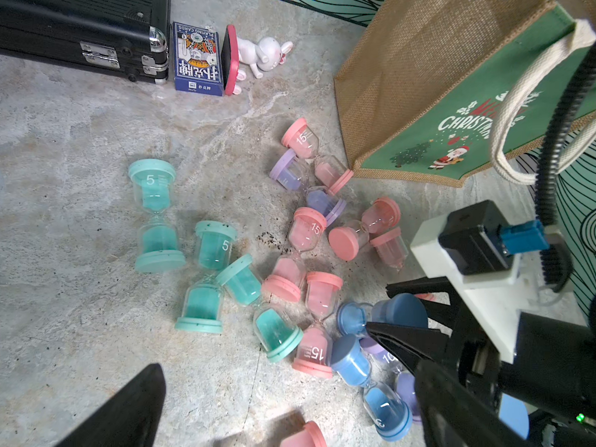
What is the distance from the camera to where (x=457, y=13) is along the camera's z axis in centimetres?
25.2

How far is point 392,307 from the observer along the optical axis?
9.61 inches

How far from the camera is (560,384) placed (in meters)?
0.155

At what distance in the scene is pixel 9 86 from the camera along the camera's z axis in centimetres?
25.0

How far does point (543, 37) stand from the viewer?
0.211 m

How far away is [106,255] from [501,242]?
0.320 m

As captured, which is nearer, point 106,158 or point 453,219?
point 453,219

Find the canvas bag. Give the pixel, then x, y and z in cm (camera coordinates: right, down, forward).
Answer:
(419,85), at (13.6, -14.4, 28.8)

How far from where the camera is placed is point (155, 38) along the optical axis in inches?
10.46

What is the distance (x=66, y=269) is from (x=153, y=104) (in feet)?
0.651

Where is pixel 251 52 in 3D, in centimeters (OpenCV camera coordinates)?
(-6.5, -22.5, 35.4)

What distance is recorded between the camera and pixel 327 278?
0.284 m

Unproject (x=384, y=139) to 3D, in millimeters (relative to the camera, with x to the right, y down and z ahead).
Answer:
(115, -105, 340)

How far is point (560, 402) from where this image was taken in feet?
0.504

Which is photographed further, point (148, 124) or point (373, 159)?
point (373, 159)

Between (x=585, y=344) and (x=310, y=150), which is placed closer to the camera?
(x=585, y=344)

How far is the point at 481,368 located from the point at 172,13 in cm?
51.7

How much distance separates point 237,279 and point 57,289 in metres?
0.159
